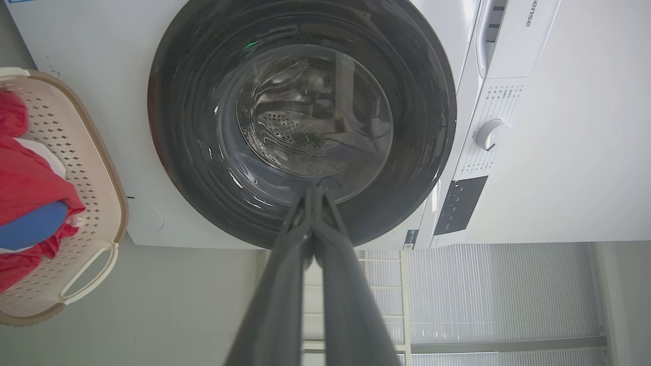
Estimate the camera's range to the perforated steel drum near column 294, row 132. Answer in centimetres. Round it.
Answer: Maybe 48 centimeters.
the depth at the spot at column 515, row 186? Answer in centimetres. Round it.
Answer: The camera is 54 centimeters from the spot at column 515, row 186.
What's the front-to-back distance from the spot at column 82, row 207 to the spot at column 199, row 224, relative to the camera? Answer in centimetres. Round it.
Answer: 18 centimeters.
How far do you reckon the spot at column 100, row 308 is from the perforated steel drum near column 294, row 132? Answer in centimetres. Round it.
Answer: approx 60 centimeters
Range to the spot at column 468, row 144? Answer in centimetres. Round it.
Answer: Roughly 45 centimeters from the viewpoint.
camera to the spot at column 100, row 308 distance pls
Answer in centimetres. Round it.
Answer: Looks like 54 centimeters.
